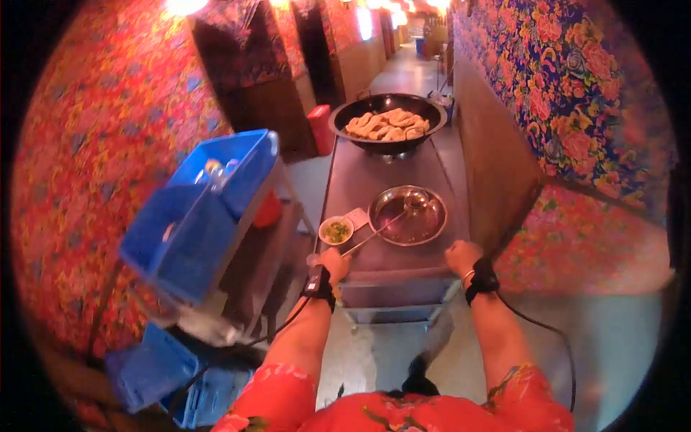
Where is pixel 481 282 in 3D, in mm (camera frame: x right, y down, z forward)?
(254, 122, 356)

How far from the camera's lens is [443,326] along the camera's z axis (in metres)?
1.194

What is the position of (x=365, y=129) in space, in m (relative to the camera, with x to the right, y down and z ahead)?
(0.075, -0.398, 0.927)

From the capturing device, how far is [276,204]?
3.842 feet

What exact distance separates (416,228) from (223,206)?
67.8cm

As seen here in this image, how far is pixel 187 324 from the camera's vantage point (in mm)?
572

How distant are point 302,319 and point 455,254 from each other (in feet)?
1.154

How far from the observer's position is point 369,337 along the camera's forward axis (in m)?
1.223

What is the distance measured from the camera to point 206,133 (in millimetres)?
1112

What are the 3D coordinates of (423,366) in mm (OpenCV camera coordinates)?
(474, 930, 1114)

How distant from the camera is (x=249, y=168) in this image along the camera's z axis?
0.810m

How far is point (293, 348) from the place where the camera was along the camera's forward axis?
0.268m

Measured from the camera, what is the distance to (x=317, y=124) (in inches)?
83.80

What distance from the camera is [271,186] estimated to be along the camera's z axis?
1.128m

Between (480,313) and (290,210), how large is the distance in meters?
1.138
